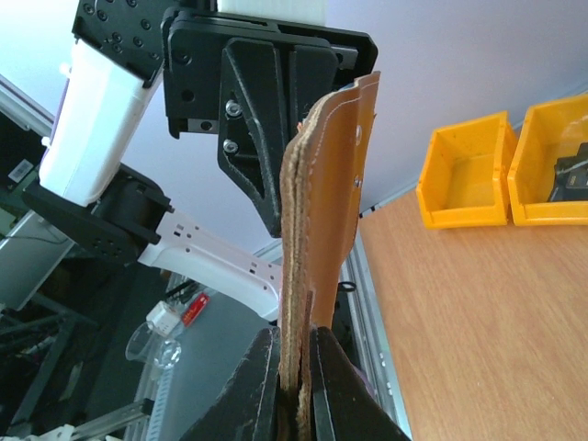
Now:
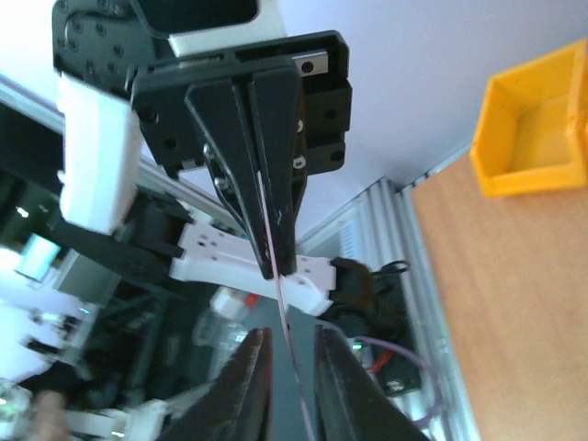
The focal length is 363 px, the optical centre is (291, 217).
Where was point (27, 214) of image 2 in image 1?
out of view
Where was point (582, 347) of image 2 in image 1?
[498, 355]
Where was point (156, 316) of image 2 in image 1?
[57, 341]
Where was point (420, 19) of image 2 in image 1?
[383, 72]
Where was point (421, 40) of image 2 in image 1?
[381, 90]
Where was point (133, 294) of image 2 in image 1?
[35, 316]
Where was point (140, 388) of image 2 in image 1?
[24, 422]
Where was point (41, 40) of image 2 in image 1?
[14, 17]
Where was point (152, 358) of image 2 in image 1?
[46, 389]
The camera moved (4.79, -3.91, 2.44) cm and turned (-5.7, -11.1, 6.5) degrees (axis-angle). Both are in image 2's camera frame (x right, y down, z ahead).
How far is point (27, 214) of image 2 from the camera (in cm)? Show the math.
Match in image 1: out of view, so can't triangulate
Estimated depth ≈ 287.2 cm
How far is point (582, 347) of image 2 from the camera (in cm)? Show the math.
Match in image 1: (498, 355)
Lens distortion: small
Without the rotation = (498, 355) rotated by (5.7, 11.1, -6.5) degrees = (610, 301)
Disparity in y = 301 - 347 = -46 px
Pixels from centre = 301 - 217 = 84 px
Depth = (focal length · move down - pixels from centre · move ahead) / disparity = (363 · (-3.91) - 84 · 2.44) / (-46) = (-1419.33 - 204.96) / (-46) = -1624.29 / (-46) = 35.3 cm
